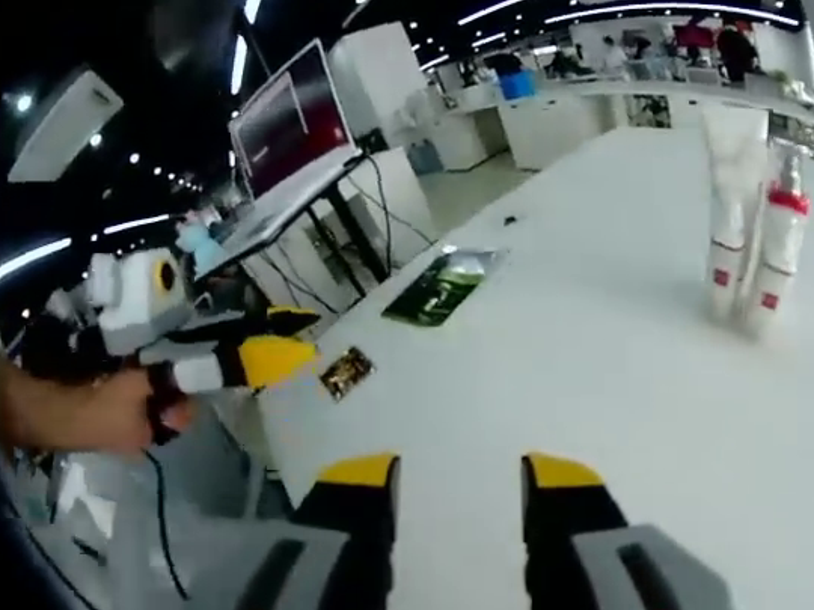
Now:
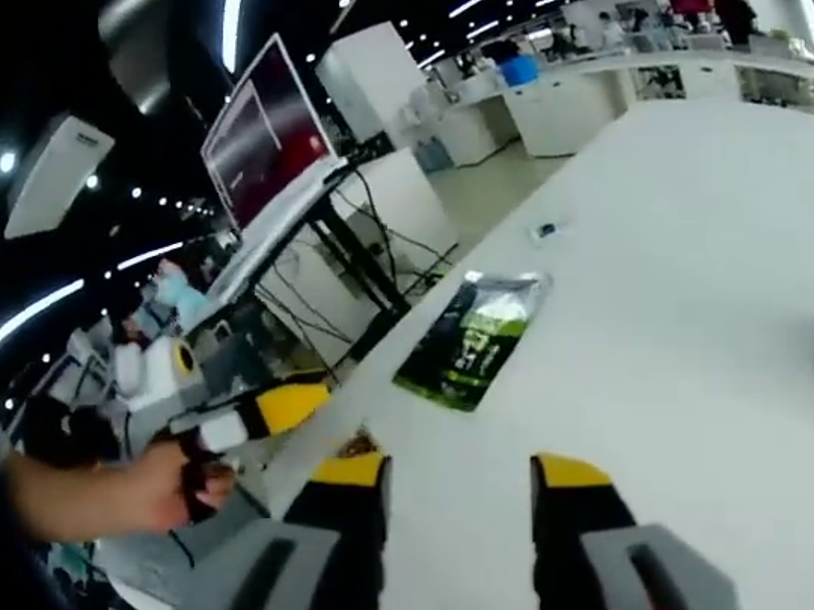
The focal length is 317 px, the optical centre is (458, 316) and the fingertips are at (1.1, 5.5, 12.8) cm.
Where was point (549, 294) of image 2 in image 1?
[507, 264]
